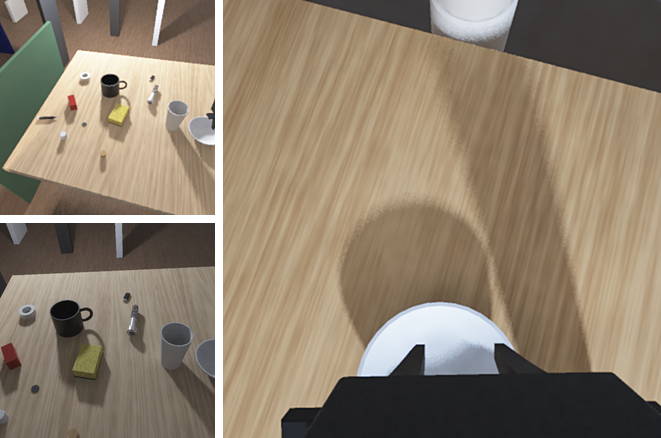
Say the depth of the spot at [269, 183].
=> 283 millimetres.
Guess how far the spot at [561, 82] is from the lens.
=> 295 millimetres.
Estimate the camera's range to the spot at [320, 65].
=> 300 millimetres.
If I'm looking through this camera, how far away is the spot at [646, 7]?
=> 400 millimetres.
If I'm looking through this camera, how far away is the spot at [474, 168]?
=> 284 millimetres.
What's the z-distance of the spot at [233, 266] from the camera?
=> 272 millimetres.
